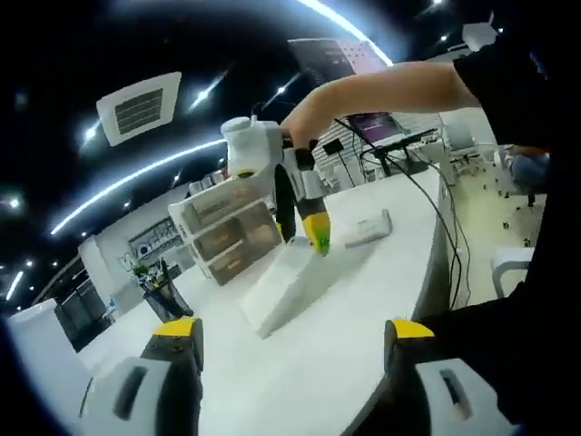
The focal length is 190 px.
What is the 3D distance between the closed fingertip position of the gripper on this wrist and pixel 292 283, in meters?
0.103

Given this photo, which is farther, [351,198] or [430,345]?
[351,198]

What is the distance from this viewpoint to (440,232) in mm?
268

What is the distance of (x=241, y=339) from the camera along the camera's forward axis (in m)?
0.215

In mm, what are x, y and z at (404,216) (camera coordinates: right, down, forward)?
(211, -25, 323)

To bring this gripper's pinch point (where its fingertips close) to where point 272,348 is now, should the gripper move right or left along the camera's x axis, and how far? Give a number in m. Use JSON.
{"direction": "left", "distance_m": 0.021}

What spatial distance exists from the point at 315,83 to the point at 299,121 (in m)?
0.721

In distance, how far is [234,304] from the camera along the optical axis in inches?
12.72

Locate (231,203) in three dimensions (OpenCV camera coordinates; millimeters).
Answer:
(-156, -64, 454)

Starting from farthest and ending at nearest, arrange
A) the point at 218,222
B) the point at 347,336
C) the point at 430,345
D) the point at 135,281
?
the point at 135,281 > the point at 218,222 > the point at 347,336 > the point at 430,345

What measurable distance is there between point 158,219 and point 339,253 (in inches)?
216.31

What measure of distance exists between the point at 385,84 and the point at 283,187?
0.230 metres

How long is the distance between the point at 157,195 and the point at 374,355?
5874 millimetres

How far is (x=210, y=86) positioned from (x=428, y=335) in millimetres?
3205

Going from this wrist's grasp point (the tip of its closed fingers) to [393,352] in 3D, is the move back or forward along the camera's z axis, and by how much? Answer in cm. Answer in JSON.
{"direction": "back", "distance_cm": 5.3}

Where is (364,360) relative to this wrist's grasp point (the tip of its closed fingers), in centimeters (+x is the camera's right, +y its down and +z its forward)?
(5.8, 5.3, -0.5)

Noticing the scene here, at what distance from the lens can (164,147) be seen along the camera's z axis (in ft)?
9.197

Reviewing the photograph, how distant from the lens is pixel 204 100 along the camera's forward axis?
91.22 inches

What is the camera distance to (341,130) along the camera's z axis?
186.62 inches

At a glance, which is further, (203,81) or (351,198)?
(203,81)

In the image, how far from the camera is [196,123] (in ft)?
9.214

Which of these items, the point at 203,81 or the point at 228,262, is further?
the point at 203,81

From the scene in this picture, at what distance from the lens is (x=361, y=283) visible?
8.57 inches

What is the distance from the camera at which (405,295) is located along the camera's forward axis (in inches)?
6.27

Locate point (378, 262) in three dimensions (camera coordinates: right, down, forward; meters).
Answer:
(0.113, 0.045, 0.239)

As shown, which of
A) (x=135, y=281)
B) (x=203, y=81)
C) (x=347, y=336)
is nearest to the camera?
(x=347, y=336)

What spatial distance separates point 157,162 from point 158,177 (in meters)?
1.114
